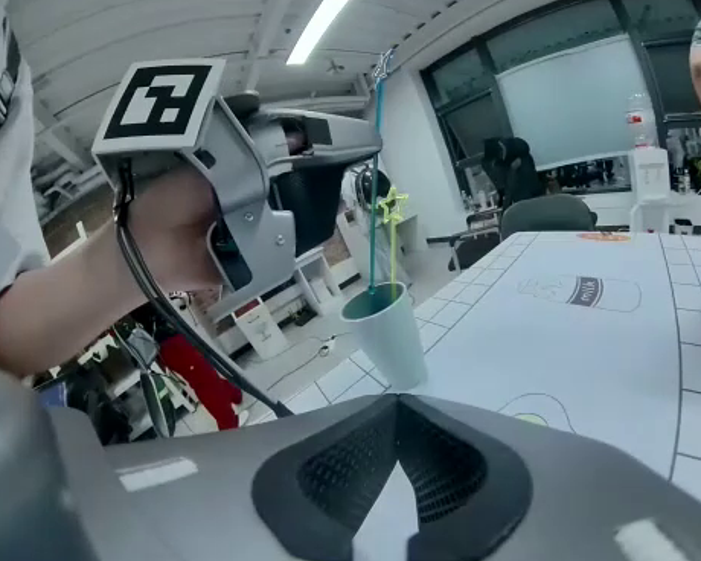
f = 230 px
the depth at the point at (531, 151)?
188.5 cm.
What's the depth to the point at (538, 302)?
28.2 cm.
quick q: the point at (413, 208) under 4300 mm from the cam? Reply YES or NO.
YES.
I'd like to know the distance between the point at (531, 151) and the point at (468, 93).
106.4 cm.
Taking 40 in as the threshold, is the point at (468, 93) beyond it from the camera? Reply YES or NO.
YES.
